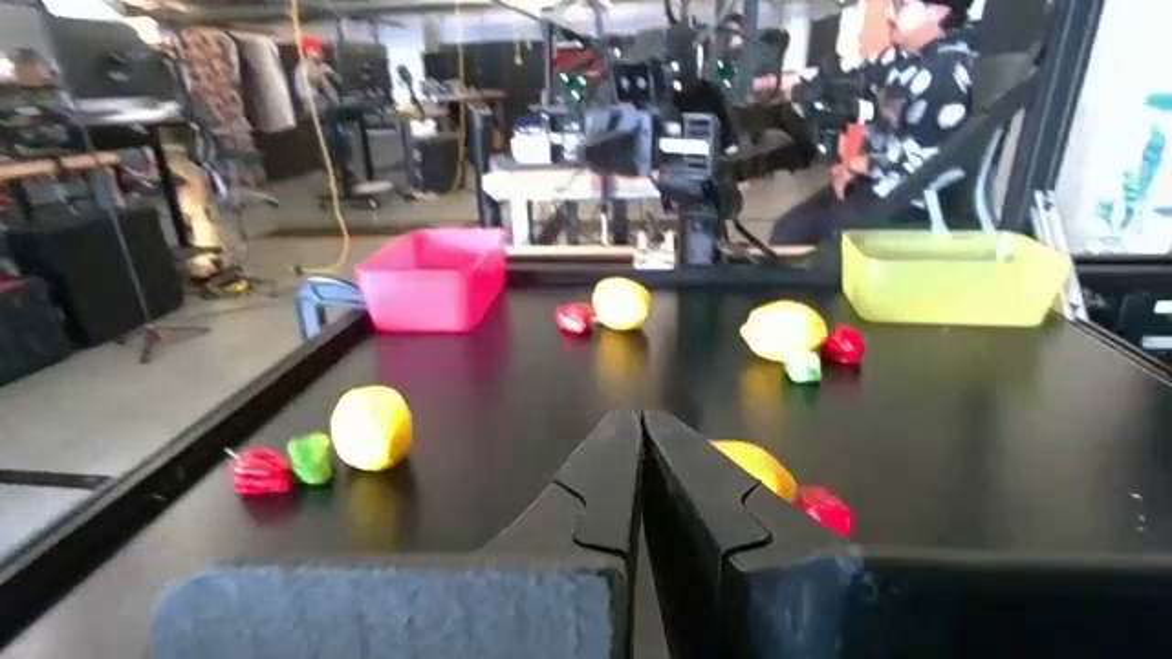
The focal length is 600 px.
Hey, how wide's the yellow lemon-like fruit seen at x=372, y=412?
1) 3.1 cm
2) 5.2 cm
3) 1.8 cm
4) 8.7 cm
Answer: 2
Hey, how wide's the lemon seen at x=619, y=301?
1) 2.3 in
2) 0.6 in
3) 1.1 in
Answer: 1
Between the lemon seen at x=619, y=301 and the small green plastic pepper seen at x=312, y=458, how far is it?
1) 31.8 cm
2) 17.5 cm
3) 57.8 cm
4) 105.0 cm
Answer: 1
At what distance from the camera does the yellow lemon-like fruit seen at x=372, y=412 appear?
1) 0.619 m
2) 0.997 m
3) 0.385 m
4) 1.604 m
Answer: 3
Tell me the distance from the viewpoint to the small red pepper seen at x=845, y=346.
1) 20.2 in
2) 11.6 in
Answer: 1
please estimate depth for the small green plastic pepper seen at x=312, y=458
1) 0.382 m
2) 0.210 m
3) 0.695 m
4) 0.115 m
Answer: 1
